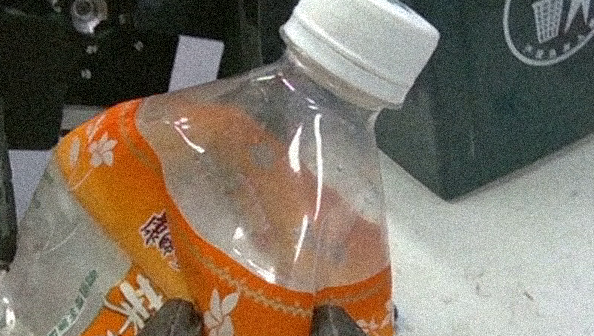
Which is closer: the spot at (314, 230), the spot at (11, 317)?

the spot at (314, 230)

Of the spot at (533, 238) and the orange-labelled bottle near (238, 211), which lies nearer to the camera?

the orange-labelled bottle near (238, 211)

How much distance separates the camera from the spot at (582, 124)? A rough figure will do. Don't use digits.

seven hundred twenty-seven millimetres

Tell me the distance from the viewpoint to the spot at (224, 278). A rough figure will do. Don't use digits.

one hundred thirty-two millimetres

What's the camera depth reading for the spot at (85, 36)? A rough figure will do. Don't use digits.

two hundred forty-three millimetres

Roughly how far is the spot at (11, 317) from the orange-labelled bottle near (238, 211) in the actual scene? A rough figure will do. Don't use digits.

eighty-one millimetres

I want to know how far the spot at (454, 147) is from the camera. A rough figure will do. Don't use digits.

six hundred sixty-six millimetres

